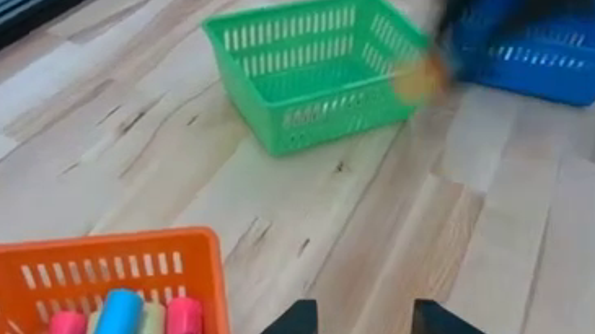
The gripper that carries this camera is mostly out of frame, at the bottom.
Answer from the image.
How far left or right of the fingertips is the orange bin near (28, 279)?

My estimate is 15.1 cm to the left.

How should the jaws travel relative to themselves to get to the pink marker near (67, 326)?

Go 13.5 cm to the left, 7.6 cm down and 13.1 cm forward.

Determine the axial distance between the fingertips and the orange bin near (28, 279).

That'd be 13.3 cm.

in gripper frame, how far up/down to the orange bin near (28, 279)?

The up/down move of the end effector in its own frame that lines it up with the orange bin near (28, 279) is 5.1 cm down.

